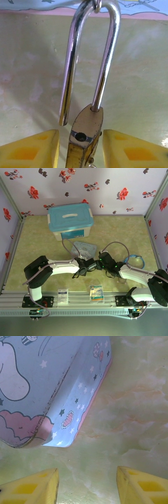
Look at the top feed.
Estimate the straight-line distance from the gripper tips to the padlock at (85, 141).
(A) 3cm (B) 1cm
A
